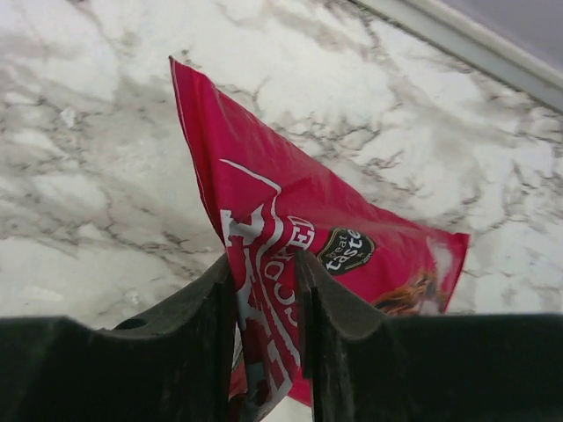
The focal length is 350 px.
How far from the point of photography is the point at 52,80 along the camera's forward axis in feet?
0.688

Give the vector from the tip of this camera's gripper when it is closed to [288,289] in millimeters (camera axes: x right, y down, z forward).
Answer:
(9, 16, 3)

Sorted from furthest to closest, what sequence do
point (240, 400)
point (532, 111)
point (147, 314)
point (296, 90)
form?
point (532, 111), point (296, 90), point (240, 400), point (147, 314)

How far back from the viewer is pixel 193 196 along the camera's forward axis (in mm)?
235

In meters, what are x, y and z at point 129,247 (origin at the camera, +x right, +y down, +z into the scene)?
(-0.102, 0.023, 0.230)

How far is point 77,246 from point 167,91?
0.116 meters

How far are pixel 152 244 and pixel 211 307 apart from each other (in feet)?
0.535

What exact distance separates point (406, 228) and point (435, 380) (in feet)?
0.775

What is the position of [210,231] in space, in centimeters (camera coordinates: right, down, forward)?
(-5.0, 1.3, 24.1)

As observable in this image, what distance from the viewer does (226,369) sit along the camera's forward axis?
100 mm

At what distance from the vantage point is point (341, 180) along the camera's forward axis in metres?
0.238

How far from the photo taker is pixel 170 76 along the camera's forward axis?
0.224 meters

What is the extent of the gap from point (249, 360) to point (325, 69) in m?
0.199

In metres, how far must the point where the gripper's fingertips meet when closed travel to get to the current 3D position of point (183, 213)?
0.107

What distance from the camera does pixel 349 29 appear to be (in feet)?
0.805

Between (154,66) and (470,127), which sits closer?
(154,66)

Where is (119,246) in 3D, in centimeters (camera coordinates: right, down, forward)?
(-10.9, 2.3, 22.9)

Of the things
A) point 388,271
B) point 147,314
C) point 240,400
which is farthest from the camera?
point 388,271

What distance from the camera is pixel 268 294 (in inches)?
5.69

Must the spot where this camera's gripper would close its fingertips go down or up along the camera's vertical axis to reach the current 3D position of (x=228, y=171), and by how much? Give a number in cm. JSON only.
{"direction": "up", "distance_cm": 3.5}

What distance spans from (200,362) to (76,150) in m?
0.200

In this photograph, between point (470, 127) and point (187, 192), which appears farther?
point (470, 127)

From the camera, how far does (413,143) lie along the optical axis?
0.266 m

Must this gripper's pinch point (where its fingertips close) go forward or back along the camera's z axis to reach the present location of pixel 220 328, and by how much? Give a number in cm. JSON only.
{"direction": "back", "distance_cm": 5.9}

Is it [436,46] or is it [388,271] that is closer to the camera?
[388,271]

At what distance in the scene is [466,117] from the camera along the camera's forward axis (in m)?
0.273

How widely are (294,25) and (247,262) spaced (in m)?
0.180
